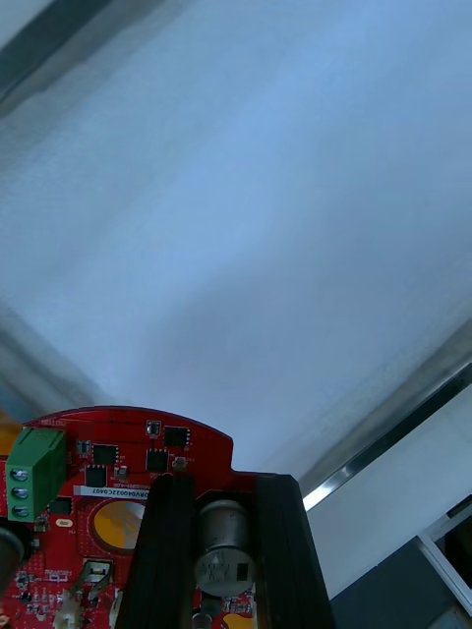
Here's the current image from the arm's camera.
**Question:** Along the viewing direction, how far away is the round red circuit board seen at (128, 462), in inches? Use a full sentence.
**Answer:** From the lens, the round red circuit board seen at (128, 462) is about 4.1 inches away.

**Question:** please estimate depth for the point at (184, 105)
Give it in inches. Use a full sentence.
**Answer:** The point at (184, 105) sits 7.0 inches from the camera.

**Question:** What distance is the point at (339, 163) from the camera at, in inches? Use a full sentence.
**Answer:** From the viewpoint of this photo, the point at (339, 163) is 7.7 inches away.

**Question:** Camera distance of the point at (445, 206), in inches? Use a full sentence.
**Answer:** Looking through the camera, the point at (445, 206) is about 8.3 inches away.

